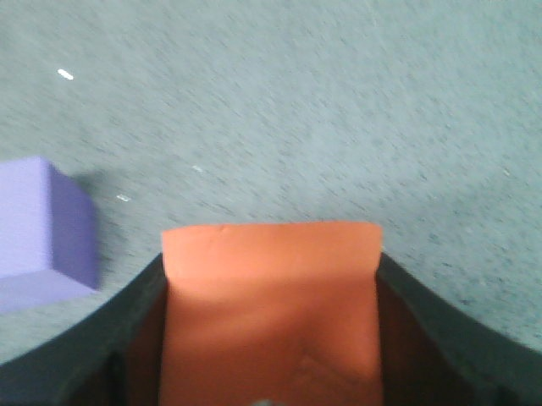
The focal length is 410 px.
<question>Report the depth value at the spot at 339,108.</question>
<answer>Looks like 300 mm.</answer>
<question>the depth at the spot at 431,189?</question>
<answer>Looks like 271 mm.</answer>
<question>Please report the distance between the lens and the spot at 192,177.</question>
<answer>It's roughly 279 mm from the lens.</answer>
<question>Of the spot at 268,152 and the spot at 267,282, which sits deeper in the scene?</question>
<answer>the spot at 268,152</answer>
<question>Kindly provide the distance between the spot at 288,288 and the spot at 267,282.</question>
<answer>They're about 5 mm apart.</answer>
